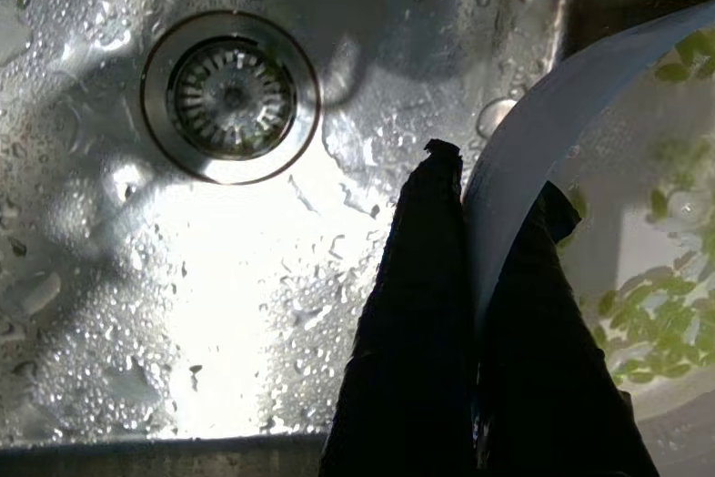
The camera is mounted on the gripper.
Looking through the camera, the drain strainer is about 0.401 m away.
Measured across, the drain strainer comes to 0.117 m.
